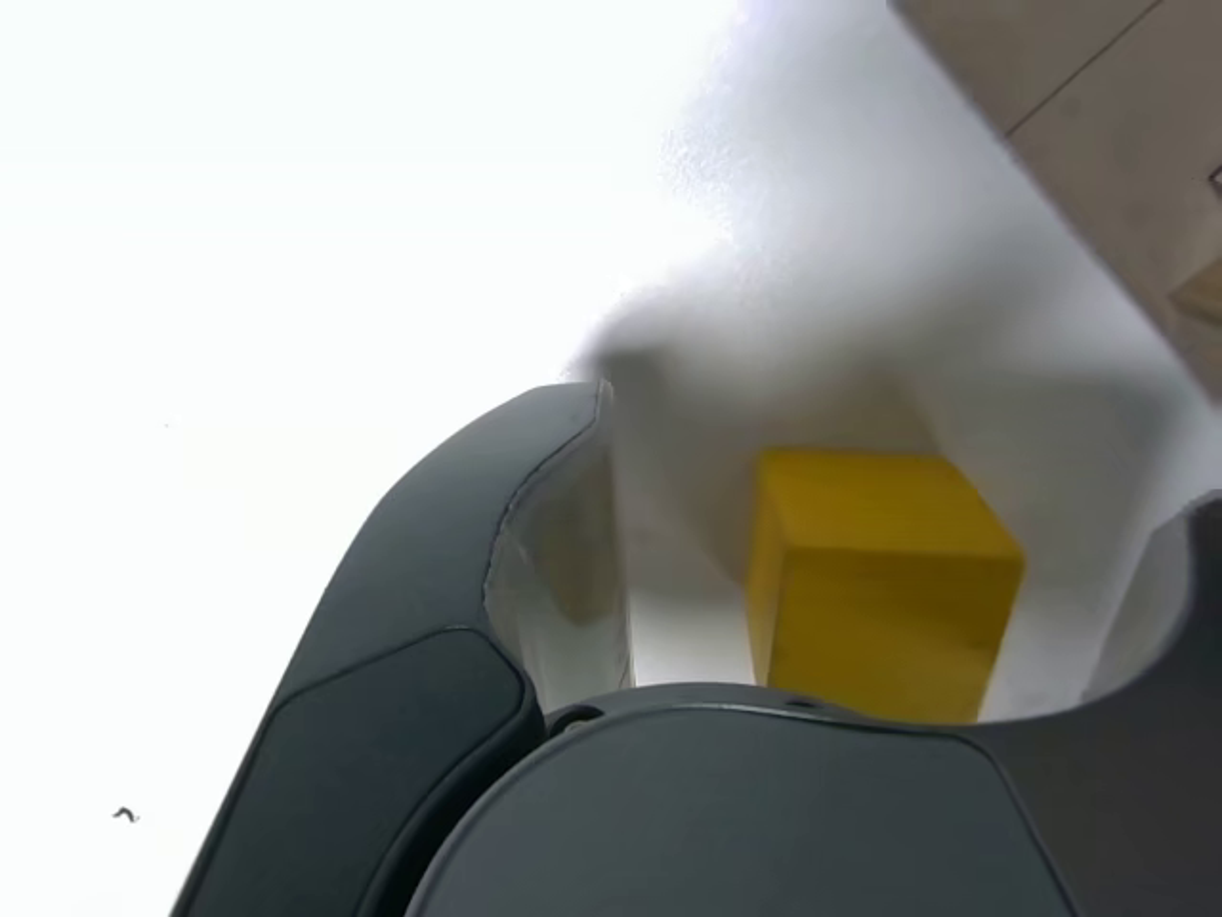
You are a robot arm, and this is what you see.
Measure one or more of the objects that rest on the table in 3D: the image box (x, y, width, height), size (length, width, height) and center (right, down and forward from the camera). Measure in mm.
- yellow cube: [748, 449, 275, 273], [41, 34, 45], [48, 21, 148] mm

